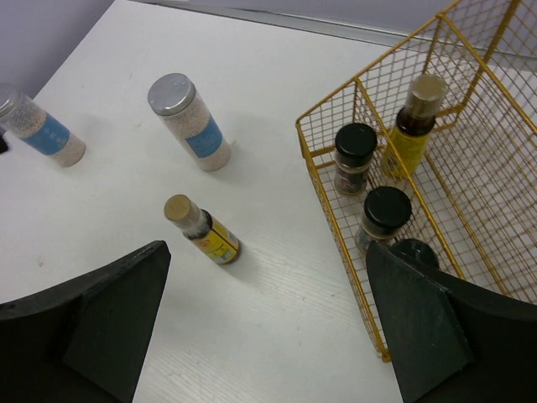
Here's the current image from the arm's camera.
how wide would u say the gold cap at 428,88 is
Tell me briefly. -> Around 27mm, I'd say.
